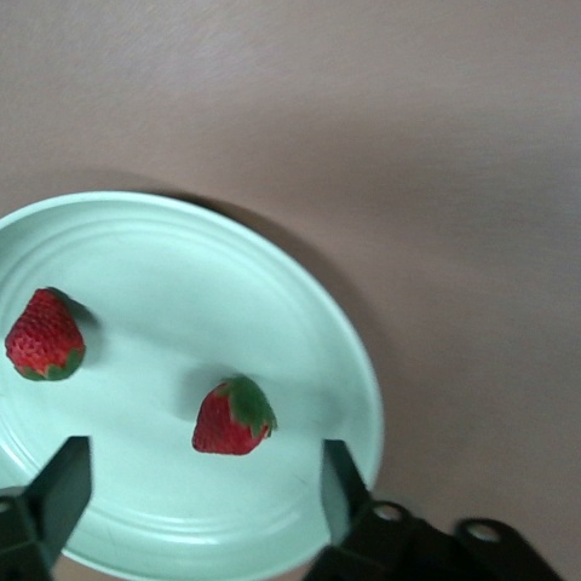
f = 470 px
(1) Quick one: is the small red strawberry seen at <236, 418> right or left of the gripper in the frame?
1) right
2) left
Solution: 1
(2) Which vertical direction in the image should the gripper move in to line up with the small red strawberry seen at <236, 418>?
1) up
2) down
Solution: 1
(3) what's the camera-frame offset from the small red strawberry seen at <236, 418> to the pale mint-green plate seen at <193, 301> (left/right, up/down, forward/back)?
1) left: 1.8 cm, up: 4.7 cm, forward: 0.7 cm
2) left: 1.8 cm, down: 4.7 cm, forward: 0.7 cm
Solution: 1
